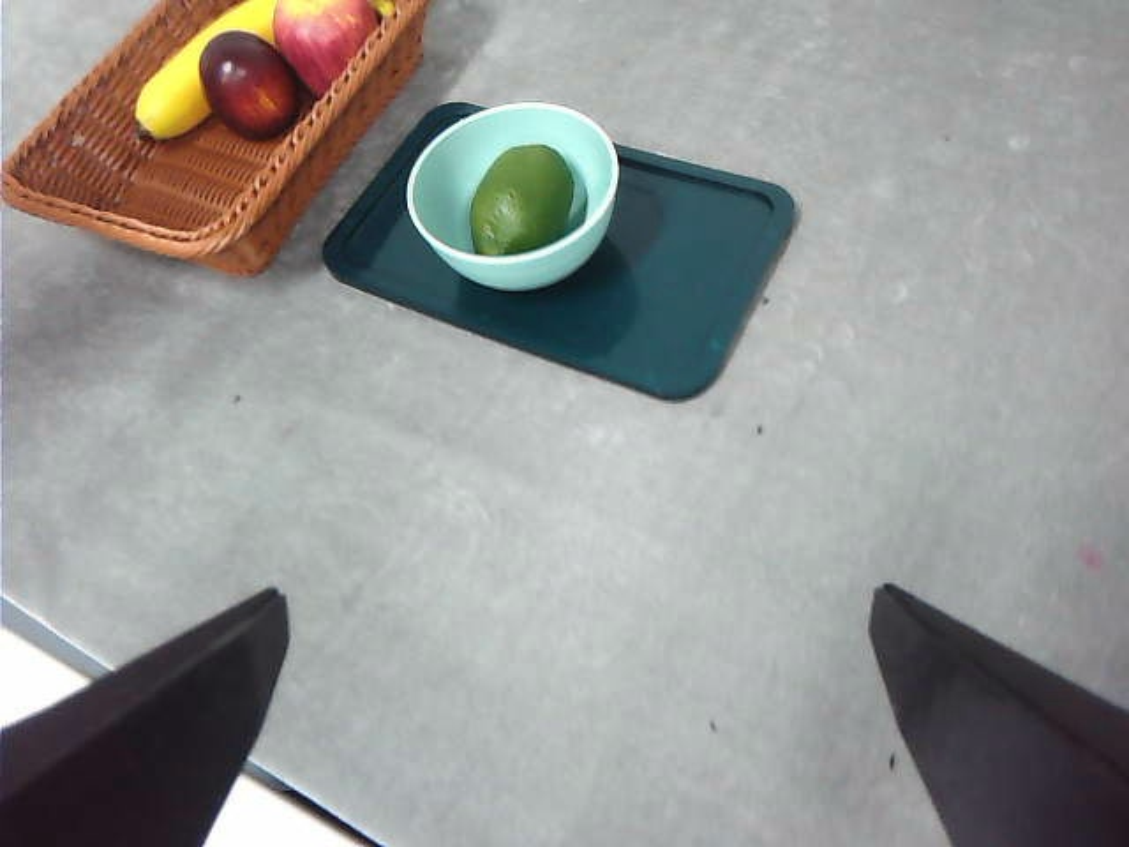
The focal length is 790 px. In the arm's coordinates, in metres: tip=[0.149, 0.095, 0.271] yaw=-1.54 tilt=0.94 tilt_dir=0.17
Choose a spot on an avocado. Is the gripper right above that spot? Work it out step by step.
Avocado: at (524, 198)
Where the gripper would land: (687, 806)
Error right in the image ≈ -0.066 m
Error up in the image ≈ 0.298 m
Image right, in the arm's axes = (cos(yaw), sin(yaw)) = (cos(-1.54), sin(-1.54)) = (0.031, -1.000)
Image up, in the arm's axes = (-sin(yaw), cos(yaw)) = (1.000, 0.031)
Move = error right · image right + error up · image up = -0.066 · (0.031, -1.000) + 0.298 · (1.000, 0.031) = (0.296, 0.075) m
Goal = tip + move = (0.149, 0.095) + (0.296, 0.075) = (0.445, 0.170) m
Distance to move = √(0.296² + 0.075²) = 0.305 m
Lined up (within 0.02 m)? 0.305 ≥ 0.02, so no
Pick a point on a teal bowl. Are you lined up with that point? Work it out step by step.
Teal bowl: at (445, 177)
Where the gripper would land: (687, 806)
Error right in the image ≈ -0.114 m
Error up in the image ≈ 0.326 m
Image right, in the arm's axes = (cos(yaw), sin(yaw)) = (cos(-1.54), sin(-1.54)) = (0.031, -1.000)
Image up, in the arm's axes = (-sin(yaw), cos(yaw)) = (1.000, 0.031)
Move = error right · image right + error up · image up = -0.114 · (0.031, -1.000) + 0.326 · (1.000, 0.031) = (0.322, 0.124) m
Goal = tip + move = (0.149, 0.095) + (0.322, 0.124) = (0.471, 0.219) m
Distance to move = √(0.322² + 0.124²) = 0.345 m
Lined up (within 0.02 m)? 0.345 ≥ 0.02, so no
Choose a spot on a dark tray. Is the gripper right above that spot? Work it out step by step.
Dark tray: at (706, 284)
Where the gripper would land: (687, 806)
Error right in the image ≈ 0.030 m
Error up in the image ≈ 0.270 m
Image right, in the arm's axes = (cos(yaw), sin(yaw)) = (cos(-1.54), sin(-1.54)) = (0.031, -1.000)
Image up, in the arm's axes = (-sin(yaw), cos(yaw)) = (1.000, 0.031)
Move = error right · image right + error up · image up = 0.030 · (0.031, -1.000) + 0.270 · (1.000, 0.031) = (0.271, -0.022) m
Goal = tip + move = (0.149, 0.095) + (0.271, -0.022) = (0.420, 0.073) m
Distance to move = √(0.271² + (-0.022)²) = 0.272 m
Lined up (within 0.02 m)? 0.272 ≥ 0.02, so no
